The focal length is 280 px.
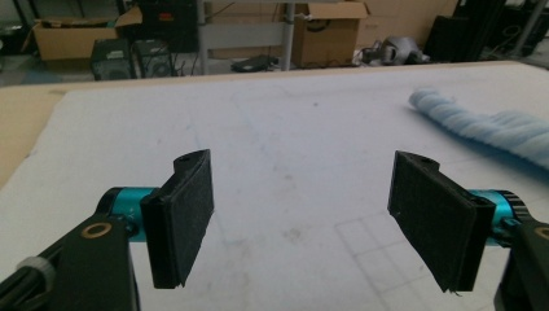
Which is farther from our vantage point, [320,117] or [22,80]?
[22,80]

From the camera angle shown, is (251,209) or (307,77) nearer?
(251,209)

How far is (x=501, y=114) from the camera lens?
0.291 metres

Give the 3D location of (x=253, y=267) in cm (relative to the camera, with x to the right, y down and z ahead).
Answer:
(-1.2, 6.3, 15.8)

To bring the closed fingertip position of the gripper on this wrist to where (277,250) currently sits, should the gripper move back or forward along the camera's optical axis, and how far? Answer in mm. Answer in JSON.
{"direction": "forward", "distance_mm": 54}

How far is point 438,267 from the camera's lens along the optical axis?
0.078 metres

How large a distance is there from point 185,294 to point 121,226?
0.097 m

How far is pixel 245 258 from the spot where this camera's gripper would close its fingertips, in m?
0.076

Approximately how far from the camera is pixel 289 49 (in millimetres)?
1969

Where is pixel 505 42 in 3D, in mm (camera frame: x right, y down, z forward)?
(2417, -1187, 2920)

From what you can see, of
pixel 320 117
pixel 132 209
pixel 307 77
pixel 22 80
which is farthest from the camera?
pixel 22 80

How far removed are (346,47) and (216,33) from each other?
1.205 m

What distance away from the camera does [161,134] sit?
0.264 m

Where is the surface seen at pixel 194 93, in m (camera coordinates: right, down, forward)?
(-0.097, -0.075, 0.341)

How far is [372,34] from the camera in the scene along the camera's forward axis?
8.937 feet

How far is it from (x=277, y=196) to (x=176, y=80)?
262 millimetres

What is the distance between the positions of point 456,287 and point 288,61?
2073 millimetres

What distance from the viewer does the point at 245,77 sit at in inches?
15.74

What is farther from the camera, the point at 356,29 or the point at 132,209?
the point at 356,29

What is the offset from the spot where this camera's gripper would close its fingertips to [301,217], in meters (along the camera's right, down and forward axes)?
(0.008, 0.034, 0.077)

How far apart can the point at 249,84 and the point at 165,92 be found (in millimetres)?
106

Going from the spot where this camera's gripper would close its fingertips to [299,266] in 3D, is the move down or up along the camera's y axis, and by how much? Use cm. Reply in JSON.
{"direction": "down", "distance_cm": 5.6}

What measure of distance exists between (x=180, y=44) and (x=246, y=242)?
250.9 cm

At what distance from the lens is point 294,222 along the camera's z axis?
0.612 feet

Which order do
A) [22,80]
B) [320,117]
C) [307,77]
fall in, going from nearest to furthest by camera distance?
[320,117]
[307,77]
[22,80]

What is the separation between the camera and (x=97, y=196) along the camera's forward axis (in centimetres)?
19.5

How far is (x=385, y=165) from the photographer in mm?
246
